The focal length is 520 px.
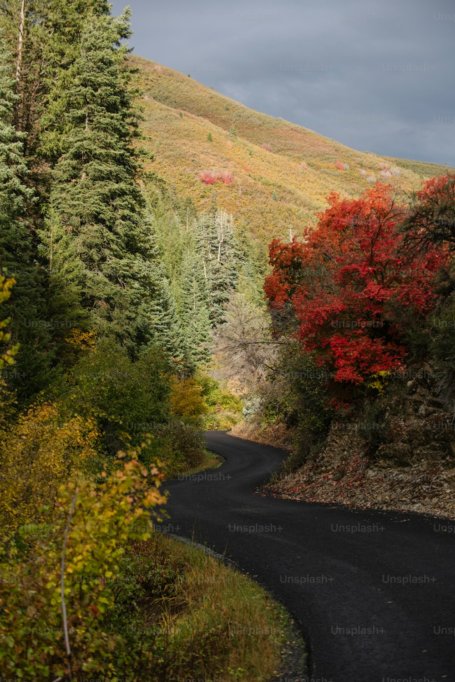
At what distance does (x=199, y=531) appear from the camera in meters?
12.0

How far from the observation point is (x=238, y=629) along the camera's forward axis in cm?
581

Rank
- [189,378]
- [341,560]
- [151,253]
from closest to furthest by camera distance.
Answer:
[341,560], [151,253], [189,378]

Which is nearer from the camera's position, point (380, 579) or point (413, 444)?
point (380, 579)

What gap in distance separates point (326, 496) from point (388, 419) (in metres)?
2.98

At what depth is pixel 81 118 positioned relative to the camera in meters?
26.5

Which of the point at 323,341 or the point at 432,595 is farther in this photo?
the point at 323,341

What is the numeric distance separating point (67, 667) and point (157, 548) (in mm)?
5786

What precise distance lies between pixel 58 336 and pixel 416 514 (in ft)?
55.8

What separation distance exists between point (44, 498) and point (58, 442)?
125 centimetres

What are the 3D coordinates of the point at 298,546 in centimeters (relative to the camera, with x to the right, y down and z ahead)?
(135, 391, 978)

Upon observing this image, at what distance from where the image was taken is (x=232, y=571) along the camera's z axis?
8141 millimetres

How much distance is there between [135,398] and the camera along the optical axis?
64.6ft

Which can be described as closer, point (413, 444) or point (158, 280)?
point (413, 444)

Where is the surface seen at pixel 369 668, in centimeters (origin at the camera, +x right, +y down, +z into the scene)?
(133, 307, 483)

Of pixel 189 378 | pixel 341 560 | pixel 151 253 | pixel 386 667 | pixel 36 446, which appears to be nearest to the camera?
pixel 386 667

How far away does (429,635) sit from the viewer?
17.7 feet

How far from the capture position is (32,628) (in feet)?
13.0

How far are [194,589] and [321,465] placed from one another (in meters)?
10.2

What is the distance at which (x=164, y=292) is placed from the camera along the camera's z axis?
53719mm

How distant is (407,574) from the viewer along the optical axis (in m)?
7.42

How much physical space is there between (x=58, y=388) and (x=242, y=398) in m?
10.1

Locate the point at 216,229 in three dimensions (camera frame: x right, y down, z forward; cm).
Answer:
(-154, -1599, 7406)
